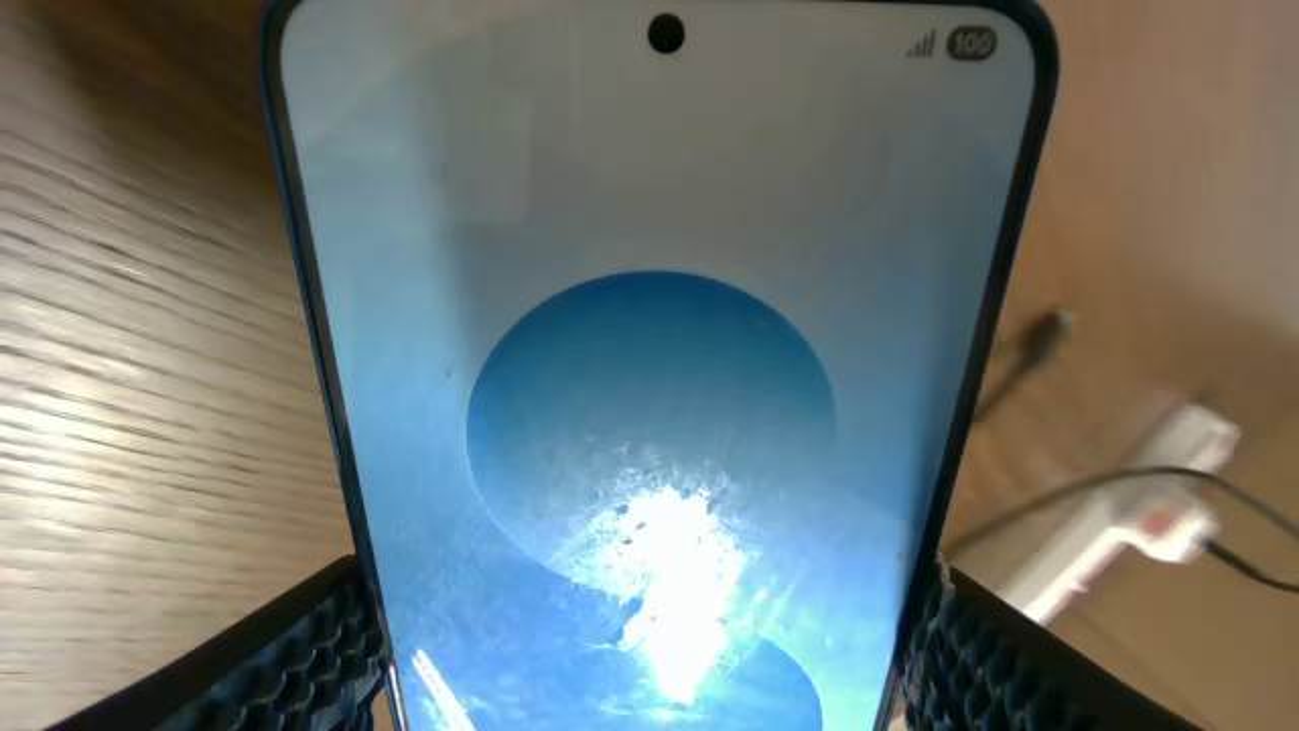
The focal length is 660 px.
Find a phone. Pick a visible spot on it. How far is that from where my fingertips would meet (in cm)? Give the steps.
Where the fingertips would meet: pixel (648, 599), depth ≈ 9.5 cm
Phone: pixel (656, 210), depth ≈ 7.0 cm
Ahead = object depth − fingertip depth = 7.0 − 9.5 = -2.5 cm
Right of the fingertips ≈ 0.1 cm
Down from the fingertips ≈ -5.0 cm
Distance = √(ahead² + right² + down²) = √((-2.5)² + 0.1² + (-5.0)²) = 5.6 cm
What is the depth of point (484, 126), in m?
0.07
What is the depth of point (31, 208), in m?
0.08
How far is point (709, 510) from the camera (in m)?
0.08
